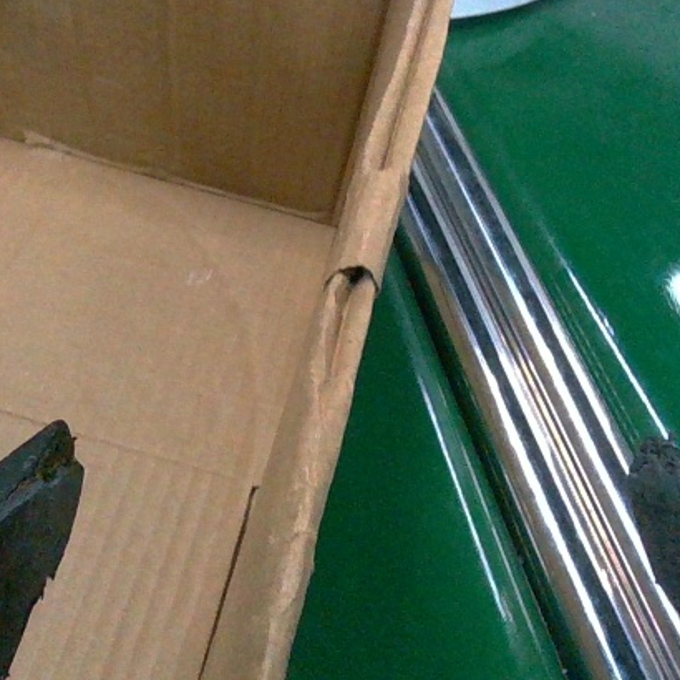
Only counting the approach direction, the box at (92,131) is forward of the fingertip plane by 261 mm.
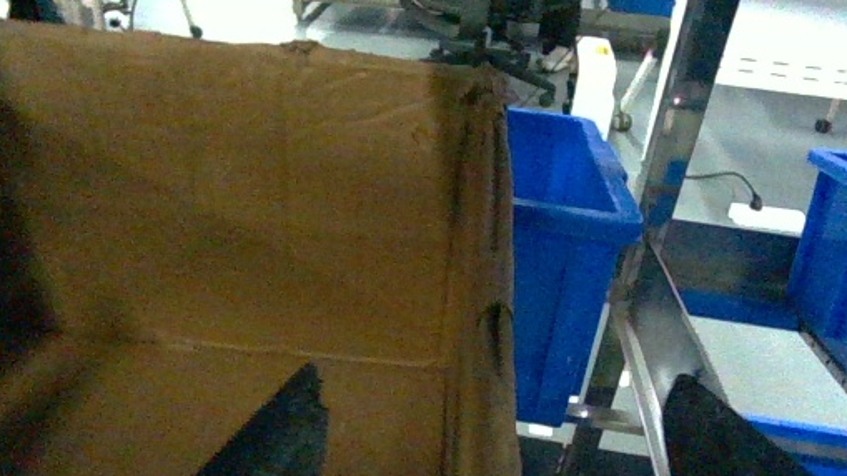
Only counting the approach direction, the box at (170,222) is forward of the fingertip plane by 237 mm.
